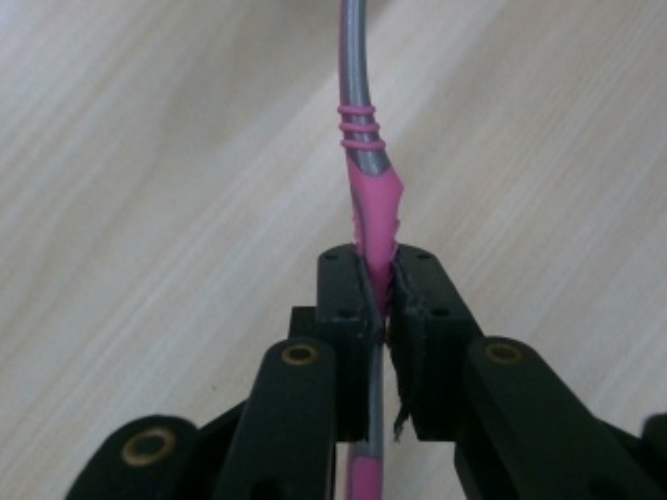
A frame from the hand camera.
I want to know how far the handle @ [372, 196] is from the camera. Report lengths in mm. 85 mm.
Please tell me the depth of pixel [84, 101] as seen from the camera. Report lengths in mm. 180 mm.
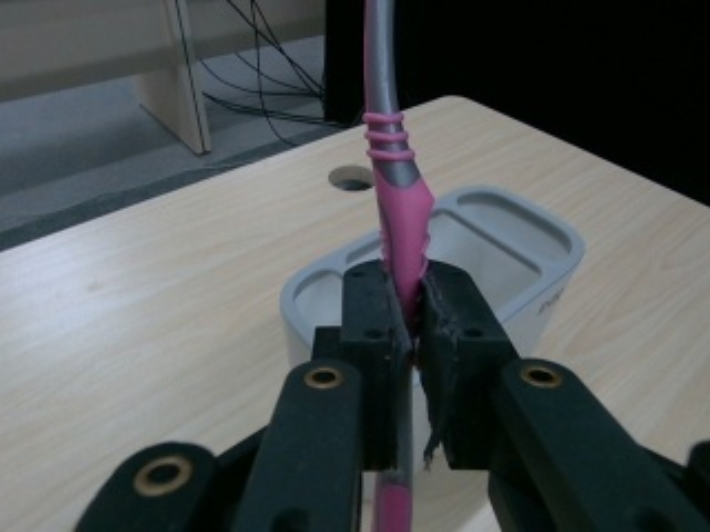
I want to know how far the holder @ [515, 238] is from the camera. Report lengths in mm. 265 mm.
Please tell me the depth of pixel [256, 134] as seen from the camera. Report lengths in mm. 1853 mm.
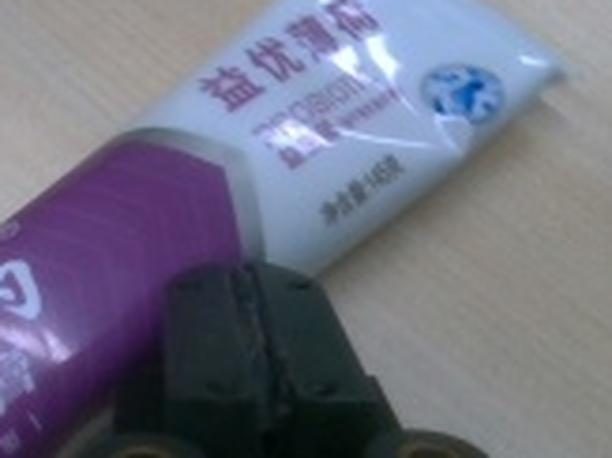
I want to know how far pixel [39, 5] is from the camera. Report lengths in mm. 149 mm.
Please tell me the depth of pixel [144, 257] as seen from the camera. Report lengths in mm. 93 mm.
